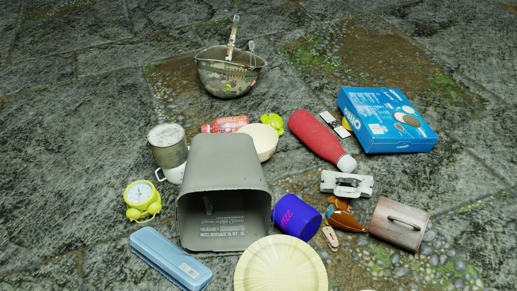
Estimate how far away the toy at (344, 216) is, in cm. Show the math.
Edges: (328, 198), (367, 230)
True size ≈ 11.6 cm
Size in pixels = sqrt((367 - 328)^2 + (230 - 198)^2) = 50 px
Focal length ≈ 370 px
Depth = focal length * true size / size in pixels = 370 * 11.6 / 50 = 85.8 cm
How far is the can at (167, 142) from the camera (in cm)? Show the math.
Edges: (167, 122), (167, 168)
True size ≈ 11.3 cm
Size in pixels = 168 - 122 = 46 px
Depth = focal length * true size / size in pixels = 370 * 11.3 / 46 = 90.9 cm
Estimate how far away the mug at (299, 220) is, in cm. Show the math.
Edges: (275, 204), (316, 232)
True size ≈ 11.1 cm
Size in pixels = sqrt((316 - 275)^2 + (232 - 204)^2) = 50 px
Depth = focal length * true size / size in pixels = 370 * 11.1 / 50 = 82.1 cm
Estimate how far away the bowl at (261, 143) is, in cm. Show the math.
Edges: (243, 126), (269, 158)
True size ≈ 11.2 cm
Size in pixels = sqrt((269 - 243)^2 + (158 - 126)^2) = 41 px
Depth = focal length * true size / size in pixels = 370 * 11.2 / 41 = 101.1 cm
